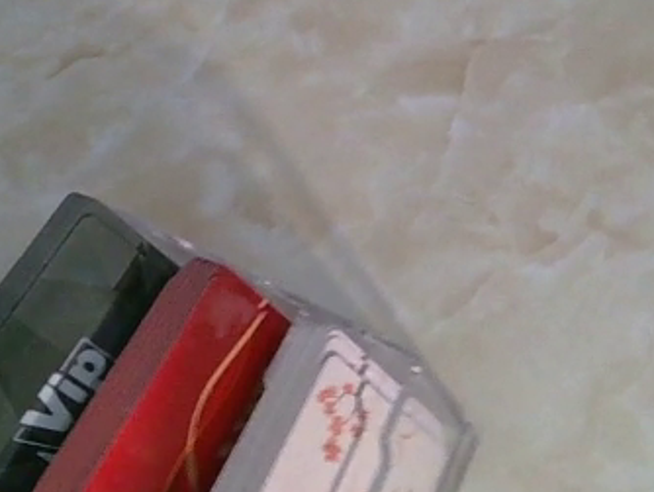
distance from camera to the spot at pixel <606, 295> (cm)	26
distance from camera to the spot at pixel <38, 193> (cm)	31
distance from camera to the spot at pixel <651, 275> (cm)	26
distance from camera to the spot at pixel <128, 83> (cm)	33
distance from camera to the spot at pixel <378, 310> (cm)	27
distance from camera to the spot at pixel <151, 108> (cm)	32
